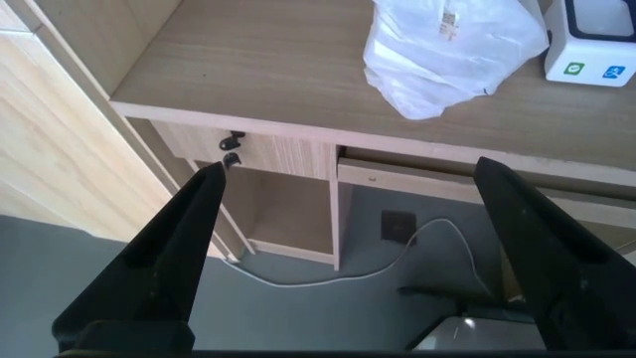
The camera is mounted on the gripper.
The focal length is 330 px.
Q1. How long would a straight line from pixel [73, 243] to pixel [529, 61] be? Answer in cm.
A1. roughly 135.5 centimetres

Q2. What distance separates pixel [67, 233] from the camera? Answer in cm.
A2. roughly 111.5 centimetres

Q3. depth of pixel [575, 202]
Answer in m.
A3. roughly 0.464 metres

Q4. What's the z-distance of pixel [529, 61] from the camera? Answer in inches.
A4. roughly 17.6 inches

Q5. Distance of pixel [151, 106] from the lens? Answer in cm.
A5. roughly 44.1 centimetres

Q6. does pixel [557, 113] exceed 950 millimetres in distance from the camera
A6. nope

